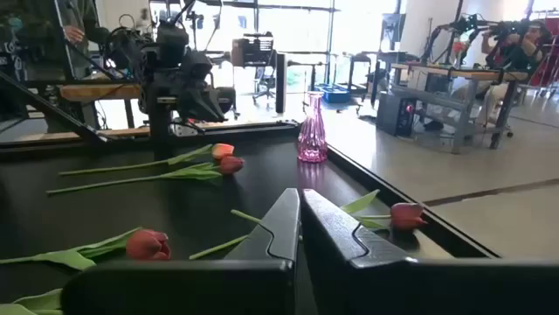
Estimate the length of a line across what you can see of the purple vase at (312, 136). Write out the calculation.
True size ≈ 14.8 cm
Opposite edges: (312, 92), (312, 162)
Size in pixels = 162 - 92 = 70 px
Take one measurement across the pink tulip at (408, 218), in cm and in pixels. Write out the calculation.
True size ≈ 3.4 cm
Opposite edges: (408, 204), (408, 229)
Size in pixels = 229 - 204 = 25 px
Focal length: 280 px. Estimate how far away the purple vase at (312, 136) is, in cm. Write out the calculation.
Distance = focal length × true size / size in pixels = 280 × 14.8 / 70 = 59.2 cm
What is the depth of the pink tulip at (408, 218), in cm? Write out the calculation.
Distance = focal length × true size / size in pixels = 280 × 3.4 / 25 = 38.1 cm
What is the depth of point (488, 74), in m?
2.720
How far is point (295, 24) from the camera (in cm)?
462.9
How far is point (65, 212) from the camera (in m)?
0.422
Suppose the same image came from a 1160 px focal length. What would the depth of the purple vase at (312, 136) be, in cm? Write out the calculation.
Distance = focal length × true size / size in pixels = 1160 × 14.8 / 70 = 245.3 cm
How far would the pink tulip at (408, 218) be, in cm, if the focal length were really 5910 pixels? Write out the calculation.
Distance = focal length × true size / size in pixels = 5910 × 3.4 / 25 = 803.8 cm
